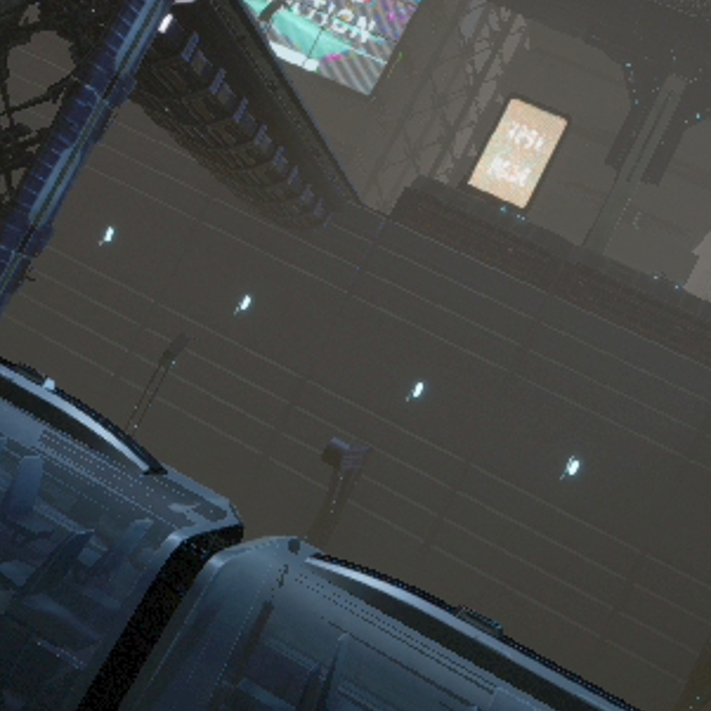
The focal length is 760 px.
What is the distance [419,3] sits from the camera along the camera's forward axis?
37.3 m

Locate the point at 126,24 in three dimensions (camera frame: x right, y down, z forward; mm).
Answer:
(-3785, -5571, 13109)

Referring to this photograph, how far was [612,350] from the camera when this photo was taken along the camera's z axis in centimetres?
2323

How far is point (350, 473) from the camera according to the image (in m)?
23.0

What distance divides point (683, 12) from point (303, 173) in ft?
48.9

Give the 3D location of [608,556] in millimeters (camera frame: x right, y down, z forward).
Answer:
(7767, 6111, 22419)

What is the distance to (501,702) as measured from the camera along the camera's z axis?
27.2 ft

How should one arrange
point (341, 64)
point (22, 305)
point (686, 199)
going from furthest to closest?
1. point (341, 64)
2. point (686, 199)
3. point (22, 305)

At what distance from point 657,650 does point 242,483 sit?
1395cm

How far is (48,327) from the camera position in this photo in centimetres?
2739

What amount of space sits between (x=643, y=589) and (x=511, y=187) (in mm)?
20116

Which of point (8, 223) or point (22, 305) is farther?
point (22, 305)

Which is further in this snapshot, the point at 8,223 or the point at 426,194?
the point at 426,194

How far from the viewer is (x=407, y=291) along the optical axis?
2487cm

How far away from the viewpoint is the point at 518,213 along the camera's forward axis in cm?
2628

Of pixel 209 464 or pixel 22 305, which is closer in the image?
pixel 209 464

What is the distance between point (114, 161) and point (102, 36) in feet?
50.5

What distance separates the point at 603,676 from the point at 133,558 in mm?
14045

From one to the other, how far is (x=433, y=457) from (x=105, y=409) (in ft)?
37.5

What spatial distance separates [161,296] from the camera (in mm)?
27051

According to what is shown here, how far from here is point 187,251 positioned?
88.2 ft

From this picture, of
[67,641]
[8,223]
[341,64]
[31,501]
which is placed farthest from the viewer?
[341,64]

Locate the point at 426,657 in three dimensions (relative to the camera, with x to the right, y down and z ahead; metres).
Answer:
(2.28, 9.32, 23.23)
